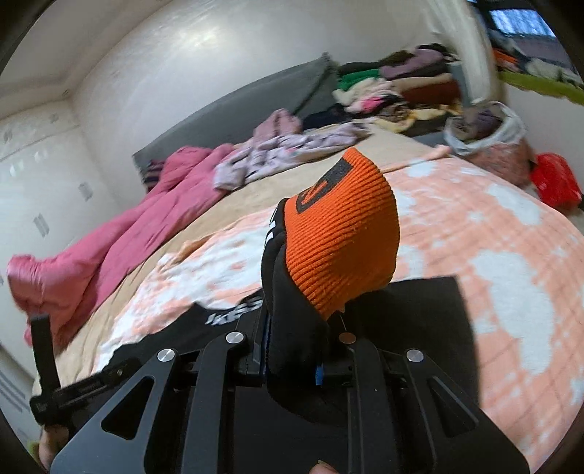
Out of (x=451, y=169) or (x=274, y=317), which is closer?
(x=274, y=317)

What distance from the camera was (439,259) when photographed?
0.25 m

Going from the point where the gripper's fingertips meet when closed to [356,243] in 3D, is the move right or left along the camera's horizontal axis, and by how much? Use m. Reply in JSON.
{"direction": "right", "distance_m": 0.020}

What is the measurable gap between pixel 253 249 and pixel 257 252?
0.064 feet

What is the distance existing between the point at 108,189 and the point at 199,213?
2.40 metres

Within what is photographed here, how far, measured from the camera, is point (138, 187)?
2.17 meters

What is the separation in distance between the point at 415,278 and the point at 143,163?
246.5 cm

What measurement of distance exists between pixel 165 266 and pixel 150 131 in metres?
2.13

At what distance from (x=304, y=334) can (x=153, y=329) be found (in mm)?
415

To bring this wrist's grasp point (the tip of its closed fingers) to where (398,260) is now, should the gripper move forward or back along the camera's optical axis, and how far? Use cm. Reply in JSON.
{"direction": "forward", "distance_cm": 14.9}

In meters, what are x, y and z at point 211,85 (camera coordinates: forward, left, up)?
(1.688, 0.756, 1.489)

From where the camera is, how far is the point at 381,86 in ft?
3.82

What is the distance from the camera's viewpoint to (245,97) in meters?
1.67

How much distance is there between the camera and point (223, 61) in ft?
5.15

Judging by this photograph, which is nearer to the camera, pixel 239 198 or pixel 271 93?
pixel 239 198

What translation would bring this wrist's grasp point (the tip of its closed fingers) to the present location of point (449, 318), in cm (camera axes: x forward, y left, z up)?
(4.8, -16.2, -4.4)

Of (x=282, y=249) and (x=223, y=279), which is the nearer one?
(x=282, y=249)

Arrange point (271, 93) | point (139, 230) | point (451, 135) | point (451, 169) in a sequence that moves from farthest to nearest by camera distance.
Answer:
point (271, 93) > point (451, 135) > point (139, 230) > point (451, 169)

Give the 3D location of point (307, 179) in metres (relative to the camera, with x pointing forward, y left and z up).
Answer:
(0.699, -0.054, 0.192)

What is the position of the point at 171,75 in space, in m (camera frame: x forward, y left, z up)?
(1.584, 1.210, 1.678)

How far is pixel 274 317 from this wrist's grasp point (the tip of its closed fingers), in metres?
0.06

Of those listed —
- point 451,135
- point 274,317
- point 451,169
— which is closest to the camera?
point 274,317

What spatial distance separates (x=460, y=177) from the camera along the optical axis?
1.191ft

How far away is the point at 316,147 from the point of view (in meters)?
0.83

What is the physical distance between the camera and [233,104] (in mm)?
1697

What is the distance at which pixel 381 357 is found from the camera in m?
0.06

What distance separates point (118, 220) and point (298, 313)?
48.84 inches
